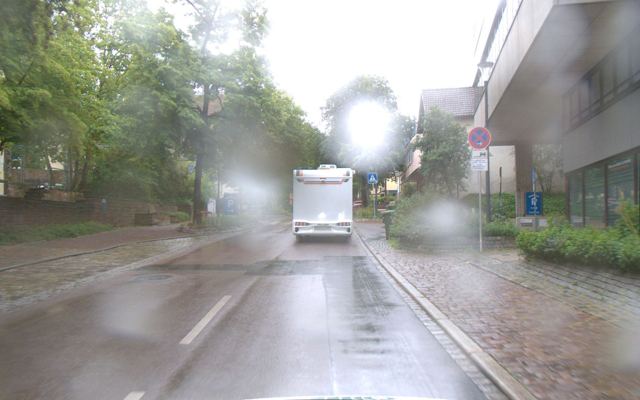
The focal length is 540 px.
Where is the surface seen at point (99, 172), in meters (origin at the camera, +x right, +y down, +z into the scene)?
(-13.44, -1.41, 32.10)

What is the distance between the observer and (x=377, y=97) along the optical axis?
45.9 m

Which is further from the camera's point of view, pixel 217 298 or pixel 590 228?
pixel 590 228

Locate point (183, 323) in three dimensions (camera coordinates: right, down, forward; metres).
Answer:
(-1.81, 1.54, 6.86)

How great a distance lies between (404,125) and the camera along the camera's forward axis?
46.4m

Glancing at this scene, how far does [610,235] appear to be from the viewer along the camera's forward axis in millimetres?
8037

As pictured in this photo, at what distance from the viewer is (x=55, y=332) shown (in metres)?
6.43

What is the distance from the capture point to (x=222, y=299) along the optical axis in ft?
27.8

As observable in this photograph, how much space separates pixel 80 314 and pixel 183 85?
54.7 ft

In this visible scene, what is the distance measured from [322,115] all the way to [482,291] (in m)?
41.1

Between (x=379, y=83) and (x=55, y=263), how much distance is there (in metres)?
35.2

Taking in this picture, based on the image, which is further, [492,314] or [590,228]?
[590,228]

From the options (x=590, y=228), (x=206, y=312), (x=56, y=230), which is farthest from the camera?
(x=56, y=230)

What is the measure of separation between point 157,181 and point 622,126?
85.7 feet

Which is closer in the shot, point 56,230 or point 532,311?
point 532,311

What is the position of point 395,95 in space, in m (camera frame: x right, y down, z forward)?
(6.26, -8.55, 47.69)

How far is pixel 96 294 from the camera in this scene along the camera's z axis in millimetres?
9027

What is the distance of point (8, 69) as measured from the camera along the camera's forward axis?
51.8ft

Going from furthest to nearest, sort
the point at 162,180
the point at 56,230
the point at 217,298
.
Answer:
the point at 162,180 > the point at 56,230 > the point at 217,298

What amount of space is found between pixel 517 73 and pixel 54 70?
15221mm

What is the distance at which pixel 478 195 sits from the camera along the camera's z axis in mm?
41951

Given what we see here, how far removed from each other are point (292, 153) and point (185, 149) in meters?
26.8

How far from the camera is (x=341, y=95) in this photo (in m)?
46.2
